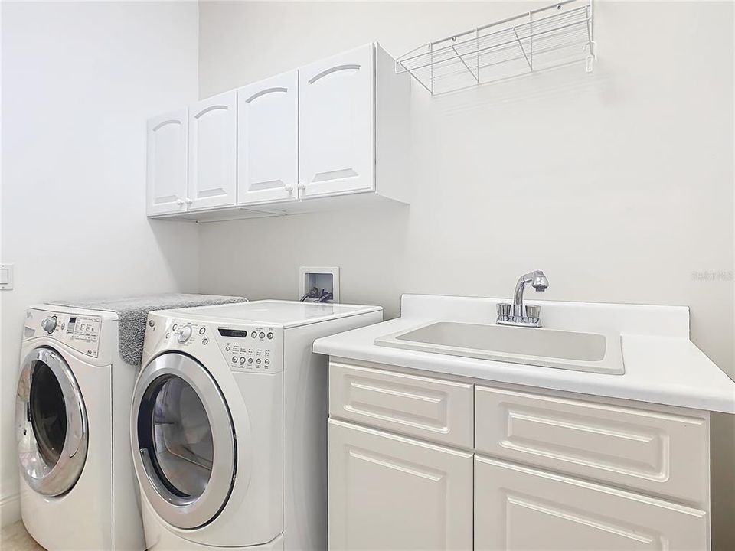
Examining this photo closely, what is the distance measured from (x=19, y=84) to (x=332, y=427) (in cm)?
198

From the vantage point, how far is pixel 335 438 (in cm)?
132

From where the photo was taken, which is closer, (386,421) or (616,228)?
(386,421)

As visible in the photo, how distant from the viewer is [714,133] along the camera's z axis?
1.34 m

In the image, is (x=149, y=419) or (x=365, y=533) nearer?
(x=365, y=533)

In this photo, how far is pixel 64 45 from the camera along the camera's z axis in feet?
6.66

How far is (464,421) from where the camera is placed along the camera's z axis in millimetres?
1107

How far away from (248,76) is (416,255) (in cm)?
144

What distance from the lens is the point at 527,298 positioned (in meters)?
1.64

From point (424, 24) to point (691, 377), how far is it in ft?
5.35

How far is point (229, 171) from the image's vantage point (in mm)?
2020

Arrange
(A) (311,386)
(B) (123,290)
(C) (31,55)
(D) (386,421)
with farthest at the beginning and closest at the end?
(B) (123,290)
(C) (31,55)
(A) (311,386)
(D) (386,421)

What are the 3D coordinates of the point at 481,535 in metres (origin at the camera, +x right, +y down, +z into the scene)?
(0.28, 0.65, 1.09)

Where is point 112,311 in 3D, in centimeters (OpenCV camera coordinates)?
(-94, 13, 160)

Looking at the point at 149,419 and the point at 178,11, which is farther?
the point at 178,11

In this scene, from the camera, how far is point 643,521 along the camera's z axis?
91 centimetres

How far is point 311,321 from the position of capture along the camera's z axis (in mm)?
1438

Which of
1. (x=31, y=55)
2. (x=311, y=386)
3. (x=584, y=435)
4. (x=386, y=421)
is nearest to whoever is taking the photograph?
(x=584, y=435)

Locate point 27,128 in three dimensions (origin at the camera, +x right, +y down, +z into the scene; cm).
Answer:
(-149, -64, 191)

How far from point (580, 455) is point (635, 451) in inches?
4.3

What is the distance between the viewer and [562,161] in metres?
1.57

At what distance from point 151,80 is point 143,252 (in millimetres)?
942

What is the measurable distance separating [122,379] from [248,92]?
1303 millimetres
